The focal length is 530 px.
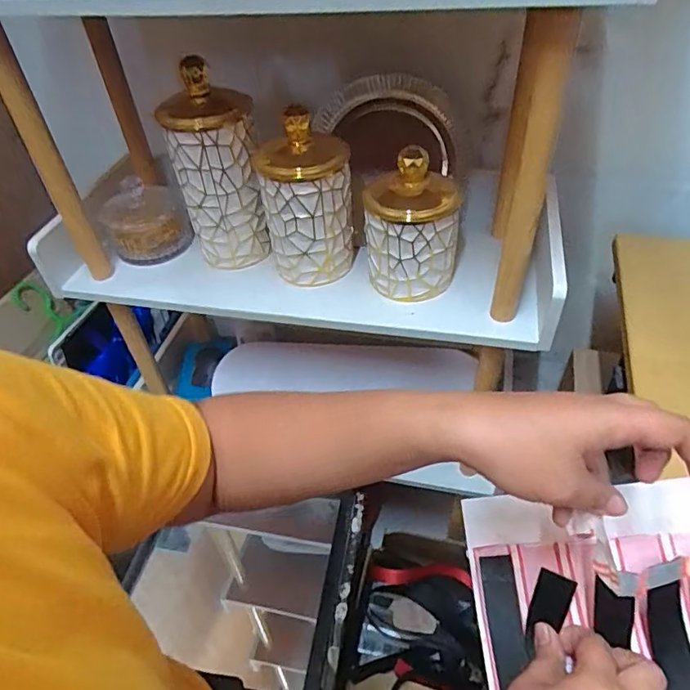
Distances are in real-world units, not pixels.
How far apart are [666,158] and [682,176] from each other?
0.121ft

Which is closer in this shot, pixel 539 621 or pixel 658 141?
pixel 539 621

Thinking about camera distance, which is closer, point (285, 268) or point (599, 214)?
point (285, 268)

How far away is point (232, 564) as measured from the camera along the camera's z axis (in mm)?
1183

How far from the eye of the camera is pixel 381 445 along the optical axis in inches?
12.39

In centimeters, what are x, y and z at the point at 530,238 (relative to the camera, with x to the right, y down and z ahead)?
(17.7, -10.2, 50.3)

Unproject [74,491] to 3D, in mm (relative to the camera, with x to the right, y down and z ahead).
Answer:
(-121, 65, 235)

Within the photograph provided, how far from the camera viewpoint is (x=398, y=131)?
28.83 inches

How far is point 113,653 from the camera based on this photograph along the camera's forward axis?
0.231 metres

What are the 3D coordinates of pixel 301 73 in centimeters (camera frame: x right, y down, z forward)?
(-6.2, -38.5, 74.6)

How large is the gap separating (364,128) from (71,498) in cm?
62.4

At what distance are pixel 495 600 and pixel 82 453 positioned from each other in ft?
1.041

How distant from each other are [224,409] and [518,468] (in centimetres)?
20.6

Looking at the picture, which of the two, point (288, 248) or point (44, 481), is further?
point (288, 248)

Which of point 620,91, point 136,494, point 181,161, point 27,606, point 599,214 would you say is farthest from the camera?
point 599,214

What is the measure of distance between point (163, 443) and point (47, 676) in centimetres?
13.8

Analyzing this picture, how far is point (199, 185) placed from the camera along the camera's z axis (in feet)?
1.992

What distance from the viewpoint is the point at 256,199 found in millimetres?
636

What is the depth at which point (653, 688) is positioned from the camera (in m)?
0.326

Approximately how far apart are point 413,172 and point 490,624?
0.417 m

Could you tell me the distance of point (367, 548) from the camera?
3.209ft

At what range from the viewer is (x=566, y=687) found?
318mm

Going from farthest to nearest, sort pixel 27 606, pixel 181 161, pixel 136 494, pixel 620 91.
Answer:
pixel 620 91, pixel 181 161, pixel 136 494, pixel 27 606
